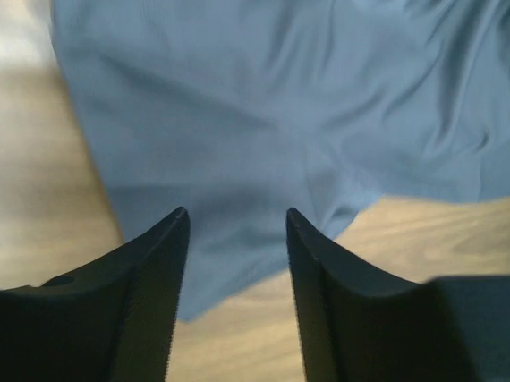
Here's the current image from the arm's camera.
Query: How far must the end effector move forward until its tips are level with the fabric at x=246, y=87?
Result: roughly 7.4 centimetres
Query: What's the lateral misalignment of the fabric relative to the jaws?
Result: right: 0.4 centimetres
